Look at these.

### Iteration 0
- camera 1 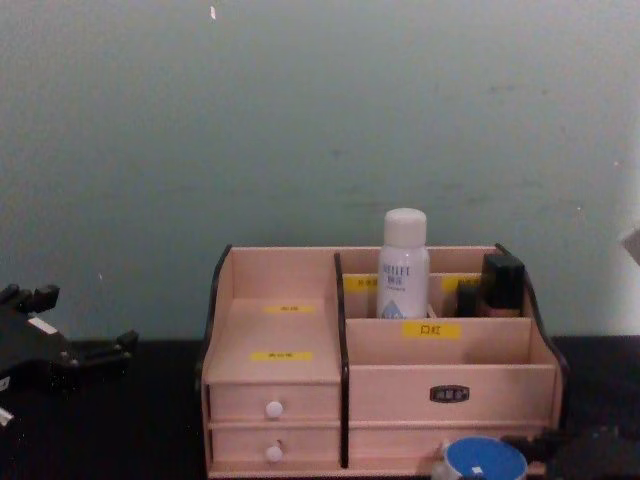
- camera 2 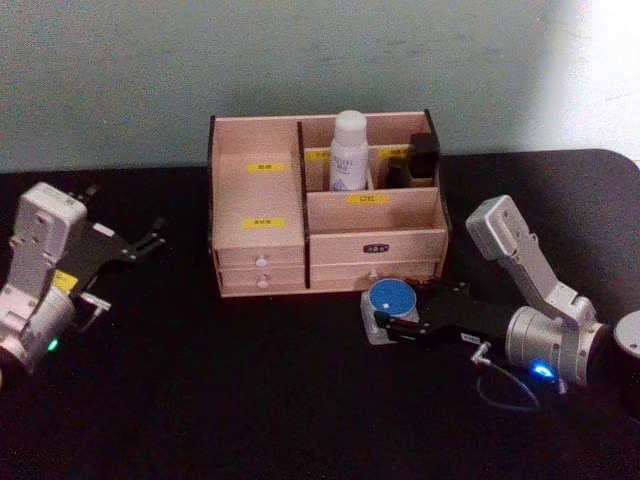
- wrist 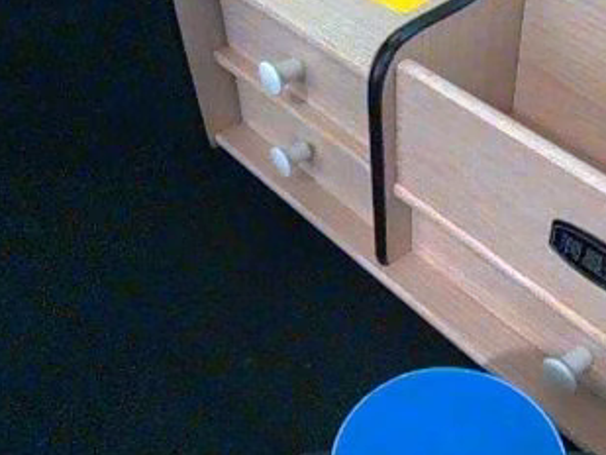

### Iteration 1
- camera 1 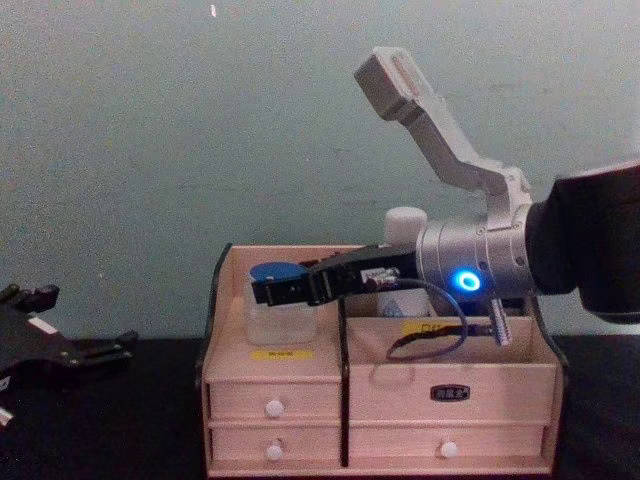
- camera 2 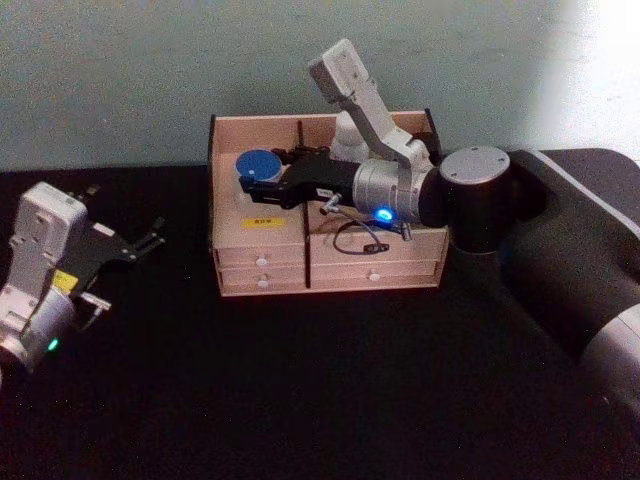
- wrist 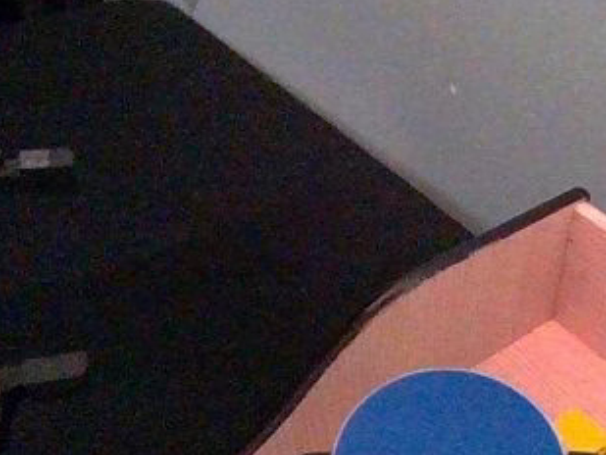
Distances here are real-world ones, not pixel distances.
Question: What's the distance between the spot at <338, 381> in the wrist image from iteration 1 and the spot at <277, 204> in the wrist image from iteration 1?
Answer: 26.9 cm

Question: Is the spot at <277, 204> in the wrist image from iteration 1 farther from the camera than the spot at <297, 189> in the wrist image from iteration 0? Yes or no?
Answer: yes

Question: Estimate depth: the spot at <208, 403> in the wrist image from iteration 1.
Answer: 37.1 cm

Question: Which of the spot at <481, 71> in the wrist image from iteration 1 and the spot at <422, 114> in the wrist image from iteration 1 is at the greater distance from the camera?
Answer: the spot at <422, 114> in the wrist image from iteration 1

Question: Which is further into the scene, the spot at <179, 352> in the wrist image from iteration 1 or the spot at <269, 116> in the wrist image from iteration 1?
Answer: the spot at <269, 116> in the wrist image from iteration 1

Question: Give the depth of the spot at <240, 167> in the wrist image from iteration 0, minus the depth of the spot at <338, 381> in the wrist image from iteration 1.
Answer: 11.3 cm

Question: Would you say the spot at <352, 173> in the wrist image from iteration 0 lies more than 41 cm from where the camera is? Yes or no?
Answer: no

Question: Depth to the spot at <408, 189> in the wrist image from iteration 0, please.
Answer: 25.1 cm

